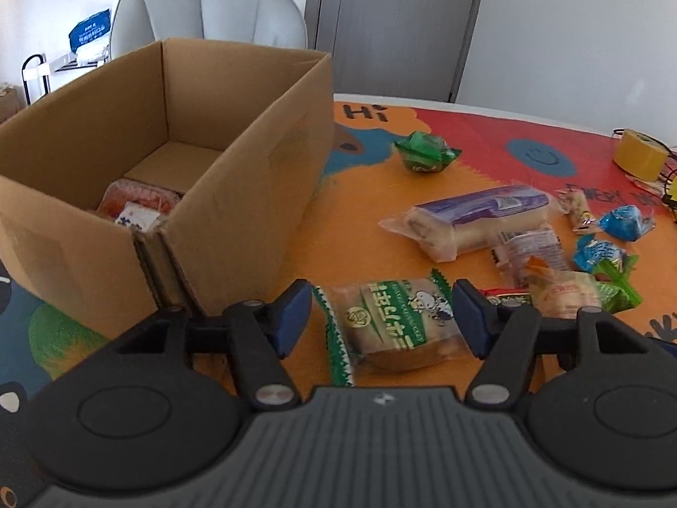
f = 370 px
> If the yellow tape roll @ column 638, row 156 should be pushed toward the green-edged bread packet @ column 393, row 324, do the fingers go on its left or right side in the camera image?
right
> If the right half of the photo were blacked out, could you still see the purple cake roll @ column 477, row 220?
no
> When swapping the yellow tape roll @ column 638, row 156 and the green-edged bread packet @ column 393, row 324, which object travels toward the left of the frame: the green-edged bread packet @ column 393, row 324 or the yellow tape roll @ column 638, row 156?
the yellow tape roll
